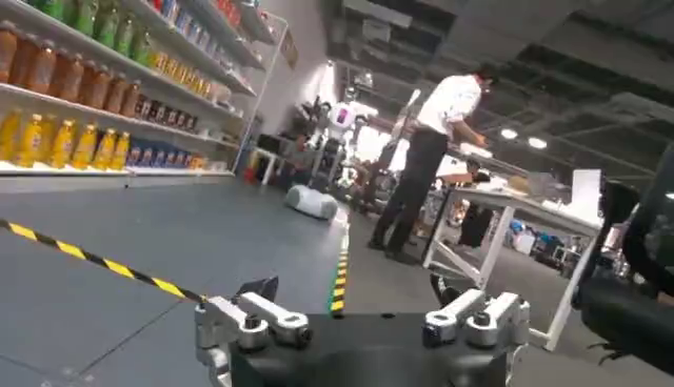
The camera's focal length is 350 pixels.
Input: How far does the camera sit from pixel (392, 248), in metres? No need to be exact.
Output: 3.24 metres
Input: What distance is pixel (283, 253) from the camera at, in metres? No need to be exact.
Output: 2.19 metres
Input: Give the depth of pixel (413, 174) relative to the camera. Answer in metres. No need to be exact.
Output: 3.12 metres
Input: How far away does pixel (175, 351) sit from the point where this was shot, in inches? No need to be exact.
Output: 35 inches
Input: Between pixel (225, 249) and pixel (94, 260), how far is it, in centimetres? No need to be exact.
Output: 69 centimetres
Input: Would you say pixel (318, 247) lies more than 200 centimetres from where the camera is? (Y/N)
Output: Y
